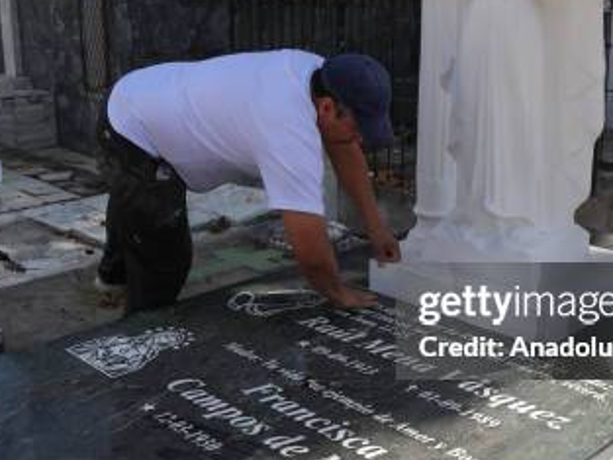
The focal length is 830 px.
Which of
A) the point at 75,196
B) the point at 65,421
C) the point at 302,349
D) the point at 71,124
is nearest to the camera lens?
the point at 65,421

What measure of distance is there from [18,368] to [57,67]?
232 inches

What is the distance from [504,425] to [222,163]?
4.74 ft

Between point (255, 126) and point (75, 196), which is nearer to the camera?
point (255, 126)

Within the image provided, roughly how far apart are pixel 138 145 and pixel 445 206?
1.22 m

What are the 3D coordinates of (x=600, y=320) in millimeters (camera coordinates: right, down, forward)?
(1029, 314, 2954)

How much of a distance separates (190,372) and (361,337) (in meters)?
0.59

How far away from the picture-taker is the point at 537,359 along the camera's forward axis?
2667mm

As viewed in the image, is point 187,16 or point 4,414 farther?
point 187,16

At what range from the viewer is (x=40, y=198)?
20.2 feet

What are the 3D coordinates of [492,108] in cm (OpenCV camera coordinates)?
(64, -42, 285)

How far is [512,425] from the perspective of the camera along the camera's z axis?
7.45ft

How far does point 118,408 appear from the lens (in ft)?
7.64

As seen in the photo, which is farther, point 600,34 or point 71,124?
point 71,124

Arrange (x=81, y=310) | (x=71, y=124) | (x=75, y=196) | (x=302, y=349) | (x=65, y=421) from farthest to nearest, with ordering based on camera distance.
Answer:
(x=71, y=124) → (x=75, y=196) → (x=81, y=310) → (x=302, y=349) → (x=65, y=421)

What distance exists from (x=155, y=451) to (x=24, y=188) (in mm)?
4762

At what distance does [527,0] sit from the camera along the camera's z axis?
8.90ft

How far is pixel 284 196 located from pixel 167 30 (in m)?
4.77

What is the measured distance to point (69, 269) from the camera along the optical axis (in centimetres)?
434

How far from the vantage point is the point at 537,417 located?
230 centimetres

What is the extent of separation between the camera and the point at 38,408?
2.33 meters

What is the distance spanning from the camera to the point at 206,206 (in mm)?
5193

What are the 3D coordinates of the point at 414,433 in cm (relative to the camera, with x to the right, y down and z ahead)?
(28, 53, 222)
